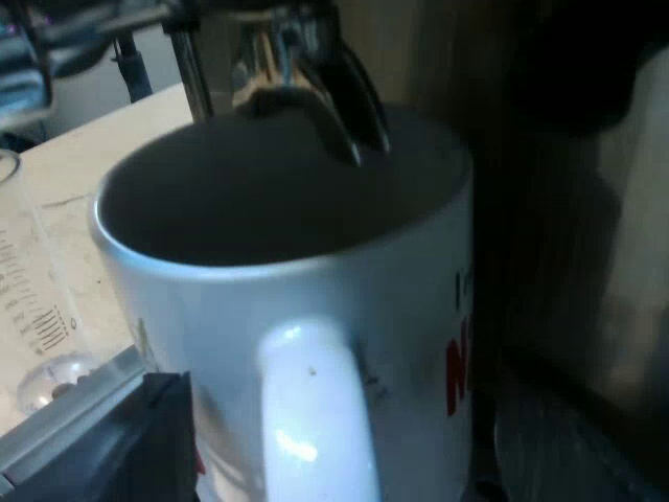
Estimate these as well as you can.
Distance (the mug at (209, 314), the spot at pixel (2, 474)): 13 centimeters
the spot at pixel (18, 390) to the spot at pixel (135, 287) straight line: 22 centimeters
more distant of the spot at pixel (2, 474) / the mug at (209, 314): the spot at pixel (2, 474)
the spot at pixel (239, 336) z distance from camera: 11 centimeters
nearest to cam (the spot at pixel (21, 183)|the spot at pixel (373, 266)): the spot at pixel (373, 266)
viewer distance to the spot at pixel (18, 390): 30 centimeters
